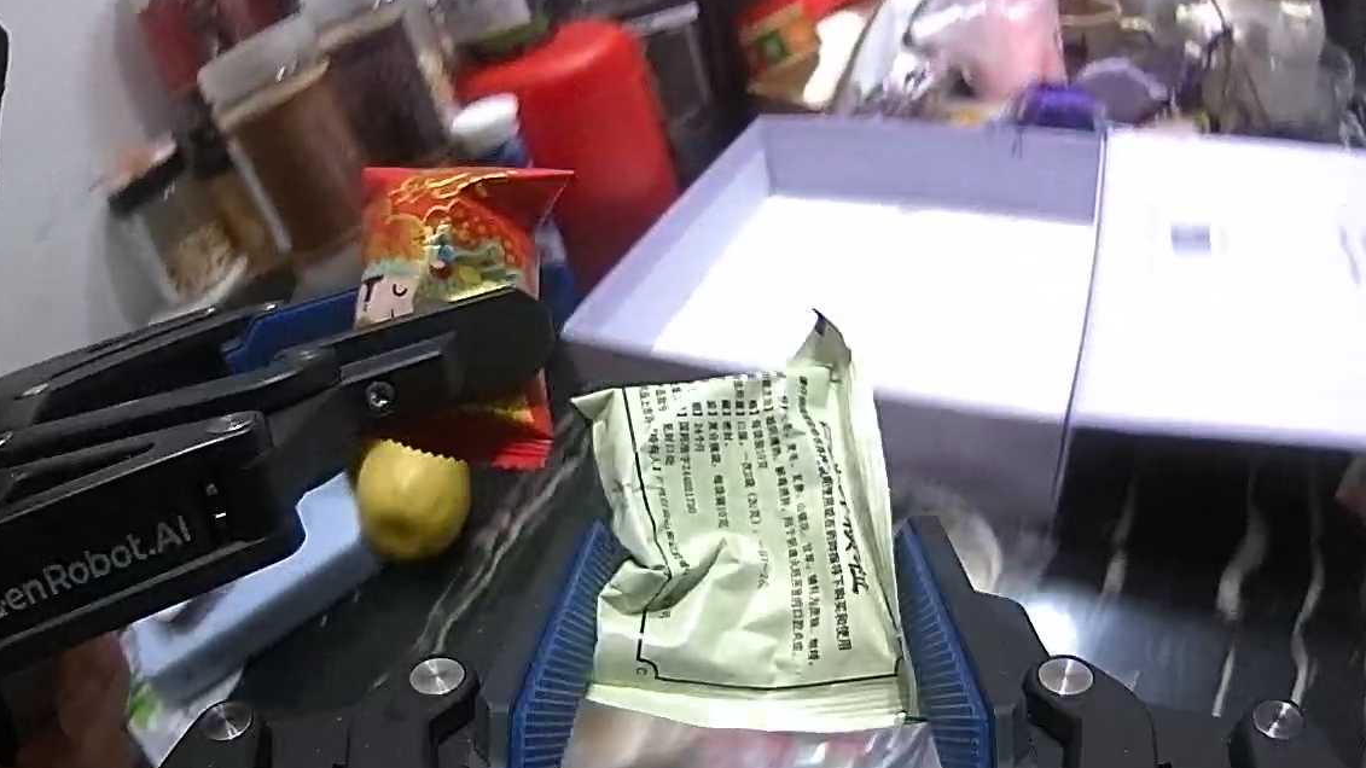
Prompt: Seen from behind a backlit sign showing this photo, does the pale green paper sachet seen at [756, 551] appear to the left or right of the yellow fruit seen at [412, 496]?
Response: Left.

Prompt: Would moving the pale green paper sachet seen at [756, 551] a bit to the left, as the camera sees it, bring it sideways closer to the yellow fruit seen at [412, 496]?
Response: Yes.

